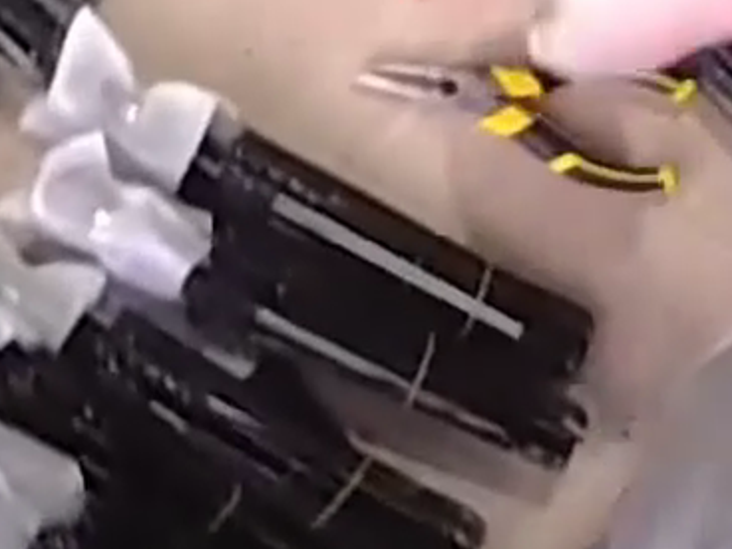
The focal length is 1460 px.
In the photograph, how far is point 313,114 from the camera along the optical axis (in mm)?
706

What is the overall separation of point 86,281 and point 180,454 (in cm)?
8.8

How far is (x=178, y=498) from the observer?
643 millimetres

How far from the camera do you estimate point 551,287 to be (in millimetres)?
720

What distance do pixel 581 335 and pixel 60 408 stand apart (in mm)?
251

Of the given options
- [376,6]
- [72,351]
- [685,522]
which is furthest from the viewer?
[376,6]

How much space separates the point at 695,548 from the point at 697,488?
19mm

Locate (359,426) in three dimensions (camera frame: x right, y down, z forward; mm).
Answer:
(-4, 74, 714)

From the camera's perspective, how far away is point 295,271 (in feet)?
2.219

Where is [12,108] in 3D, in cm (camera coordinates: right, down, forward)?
(-16.8, -7.9, 69.3)

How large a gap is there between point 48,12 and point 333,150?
0.148 metres

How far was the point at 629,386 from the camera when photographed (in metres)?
0.730

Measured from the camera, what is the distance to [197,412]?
0.655 meters

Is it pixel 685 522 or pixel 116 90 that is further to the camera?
pixel 116 90

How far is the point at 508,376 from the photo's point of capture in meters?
0.701

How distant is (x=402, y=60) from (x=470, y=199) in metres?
0.075

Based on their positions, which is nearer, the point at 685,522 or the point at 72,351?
the point at 685,522

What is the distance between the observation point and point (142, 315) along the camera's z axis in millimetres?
656

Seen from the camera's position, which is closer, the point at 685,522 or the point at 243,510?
the point at 685,522

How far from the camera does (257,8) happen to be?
0.705 meters

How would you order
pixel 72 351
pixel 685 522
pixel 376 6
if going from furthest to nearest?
pixel 376 6 → pixel 72 351 → pixel 685 522

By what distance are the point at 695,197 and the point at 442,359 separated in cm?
14.6

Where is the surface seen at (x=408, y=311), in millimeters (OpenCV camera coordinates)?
(20, 17, 687)
